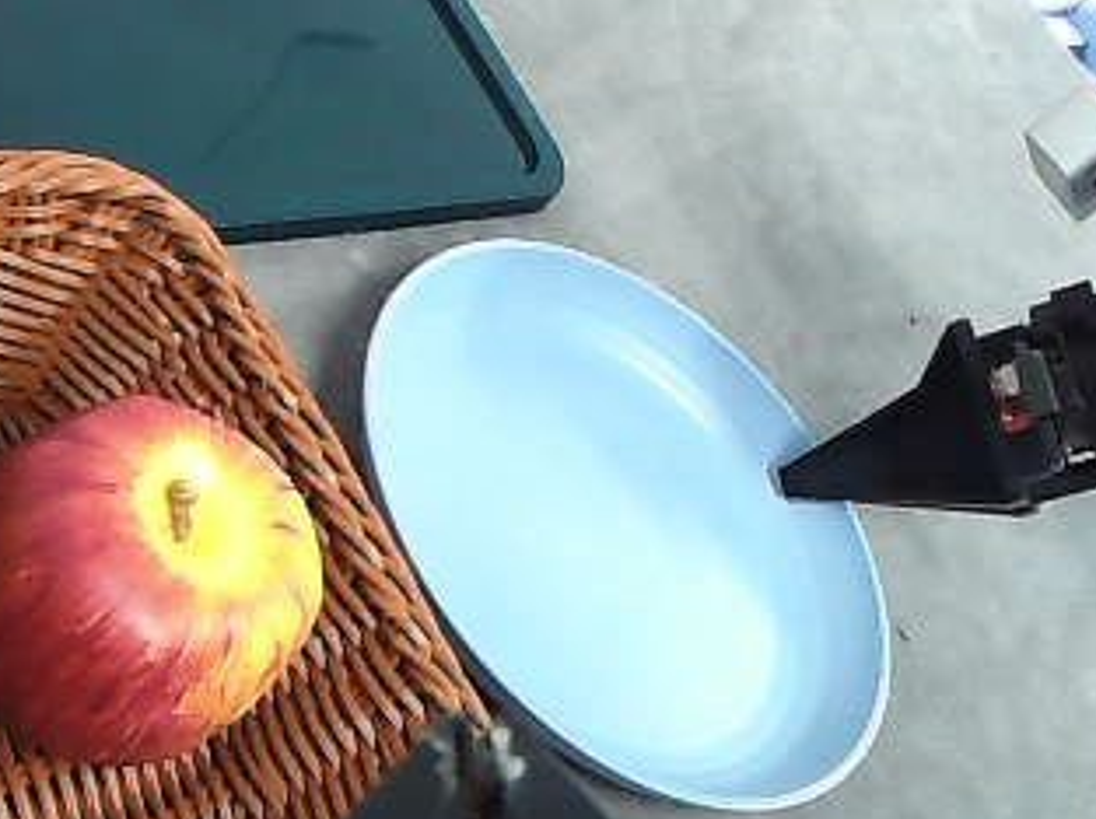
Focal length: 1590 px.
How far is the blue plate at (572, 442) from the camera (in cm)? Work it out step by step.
True size: about 20.1 cm
Opposite edges: (436, 259), (817, 792)
Size in pixels = sqrt((817 - 436)^2 + (792 - 259)^2) = 655 px
Depth = focal length * true size / size in pixels = 1590 * 20.1 / 655 = 48.8 cm
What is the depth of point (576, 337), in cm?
55.2
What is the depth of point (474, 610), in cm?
45.6
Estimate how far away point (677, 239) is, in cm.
63.2
